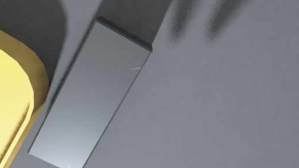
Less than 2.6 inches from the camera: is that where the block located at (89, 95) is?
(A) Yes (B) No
(B) No
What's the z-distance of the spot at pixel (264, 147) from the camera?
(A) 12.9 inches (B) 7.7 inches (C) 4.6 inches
(B) 7.7 inches
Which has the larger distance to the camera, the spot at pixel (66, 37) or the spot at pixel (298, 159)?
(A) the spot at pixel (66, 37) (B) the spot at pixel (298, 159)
(B) the spot at pixel (298, 159)
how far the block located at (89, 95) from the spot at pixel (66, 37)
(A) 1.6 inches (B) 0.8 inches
(A) 1.6 inches
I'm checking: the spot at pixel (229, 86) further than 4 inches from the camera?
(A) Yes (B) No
(A) Yes
